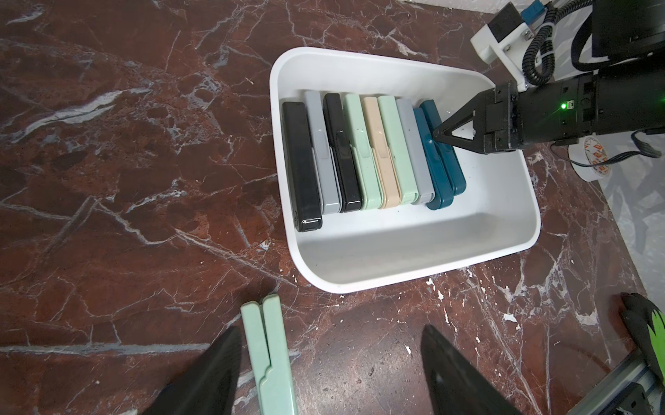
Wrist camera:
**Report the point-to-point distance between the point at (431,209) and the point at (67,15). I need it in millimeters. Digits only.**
487

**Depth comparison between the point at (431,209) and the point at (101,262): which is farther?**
point at (431,209)

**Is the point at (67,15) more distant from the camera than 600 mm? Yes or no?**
no

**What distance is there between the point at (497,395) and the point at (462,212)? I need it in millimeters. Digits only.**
354

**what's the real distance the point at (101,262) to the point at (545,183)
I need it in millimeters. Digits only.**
695

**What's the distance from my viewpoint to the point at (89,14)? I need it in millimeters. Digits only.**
261

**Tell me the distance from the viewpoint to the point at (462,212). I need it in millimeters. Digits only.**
372

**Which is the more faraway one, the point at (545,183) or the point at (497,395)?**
point at (545,183)

